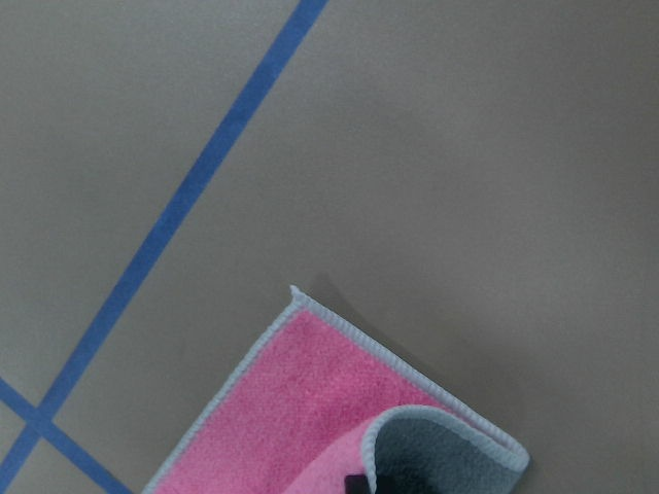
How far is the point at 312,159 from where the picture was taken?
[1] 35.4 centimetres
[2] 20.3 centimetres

[2] 20.3 centimetres

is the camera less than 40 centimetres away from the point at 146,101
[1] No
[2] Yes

[2] Yes

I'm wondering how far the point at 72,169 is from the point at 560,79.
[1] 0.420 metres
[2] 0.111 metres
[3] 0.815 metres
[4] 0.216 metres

[4] 0.216 metres

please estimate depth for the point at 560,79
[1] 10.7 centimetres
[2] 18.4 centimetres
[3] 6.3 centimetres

[2] 18.4 centimetres

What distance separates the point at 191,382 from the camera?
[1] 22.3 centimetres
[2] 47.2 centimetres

[1] 22.3 centimetres

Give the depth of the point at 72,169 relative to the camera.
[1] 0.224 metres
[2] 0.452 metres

[1] 0.224 metres

